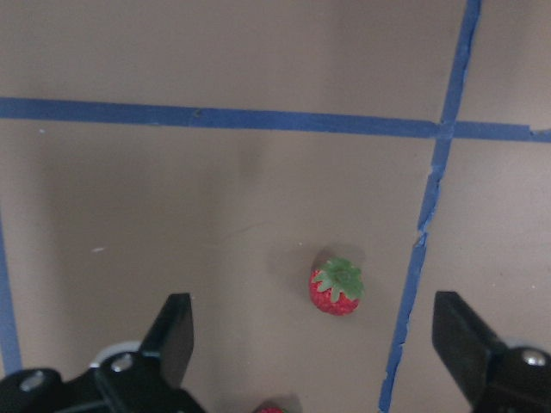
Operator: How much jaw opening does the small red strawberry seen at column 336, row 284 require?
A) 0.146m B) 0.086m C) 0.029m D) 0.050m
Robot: C) 0.029m
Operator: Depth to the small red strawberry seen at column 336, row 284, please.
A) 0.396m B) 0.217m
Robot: B) 0.217m
